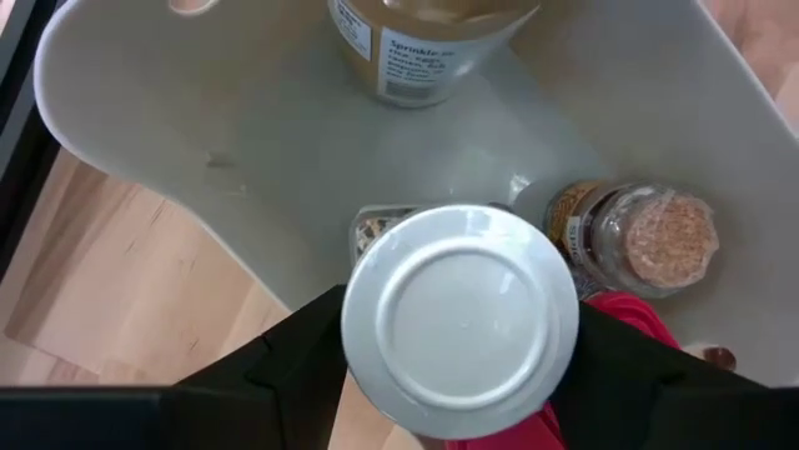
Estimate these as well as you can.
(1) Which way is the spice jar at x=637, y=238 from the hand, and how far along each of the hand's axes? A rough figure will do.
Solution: 61 mm right, 11 mm up and 18 mm forward.
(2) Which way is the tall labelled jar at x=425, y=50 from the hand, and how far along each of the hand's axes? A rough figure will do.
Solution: 5 mm left, 63 mm up and 13 mm forward.
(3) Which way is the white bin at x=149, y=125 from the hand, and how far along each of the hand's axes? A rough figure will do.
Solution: 83 mm left, 44 mm up and 22 mm forward.
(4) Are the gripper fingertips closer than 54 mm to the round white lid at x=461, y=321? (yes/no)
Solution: yes
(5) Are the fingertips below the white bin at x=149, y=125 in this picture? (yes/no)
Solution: Yes.
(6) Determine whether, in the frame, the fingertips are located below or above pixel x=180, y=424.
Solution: Above.
